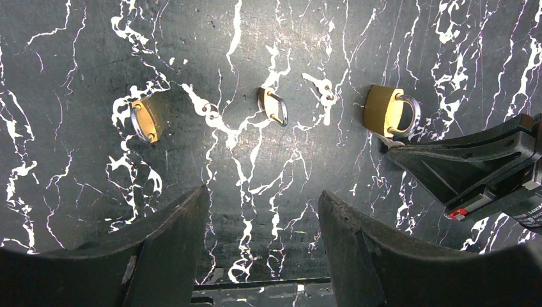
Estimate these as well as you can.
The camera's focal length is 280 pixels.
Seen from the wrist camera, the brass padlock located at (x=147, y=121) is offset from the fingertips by 9.6 centimeters left.
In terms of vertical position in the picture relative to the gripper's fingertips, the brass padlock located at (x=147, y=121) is further up.
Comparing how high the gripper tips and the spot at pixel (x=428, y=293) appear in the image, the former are higher.
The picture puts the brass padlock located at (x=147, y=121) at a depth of 23.1 centimeters.
